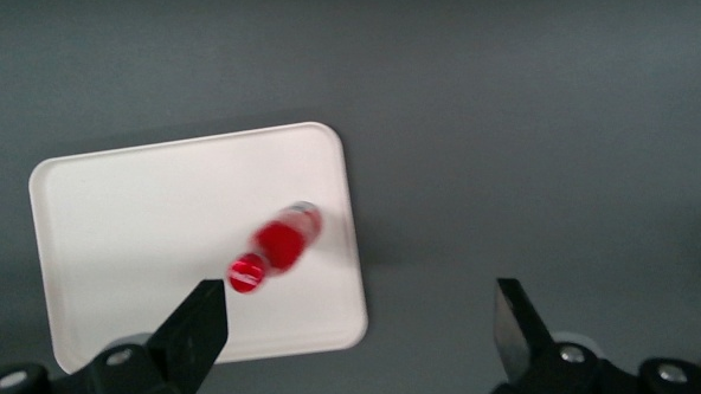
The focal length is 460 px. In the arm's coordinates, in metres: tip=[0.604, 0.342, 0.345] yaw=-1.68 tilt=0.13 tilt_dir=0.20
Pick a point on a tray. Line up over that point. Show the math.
Tray: pixel (142, 225)
Where the gripper would land: (390, 176)
Offset right in the picture ≈ -0.280 m
Offset up in the picture ≈ -0.050 m
Picture right, in the arm's axes = (cos(yaw), sin(yaw)) = (cos(-1.68), sin(-1.68)) = (-0.109, -0.994)
Picture up, in the arm's axes = (-sin(yaw), cos(yaw)) = (0.994, -0.109)
Move = offset right × picture right + offset up × picture up = -0.280 × (-0.109, -0.994) + (-0.050) × (0.994, -0.109) = (-0.019, 0.284) m
Goal = tip + move = (0.604, 0.342) + (-0.019, 0.284) = (0.585, 0.626) m
Length of the move = √((-0.019)² + 0.284²) = 0.285 m
Lined up to begin with (within 0.02 m)? 0.285 ≥ 0.02, so no
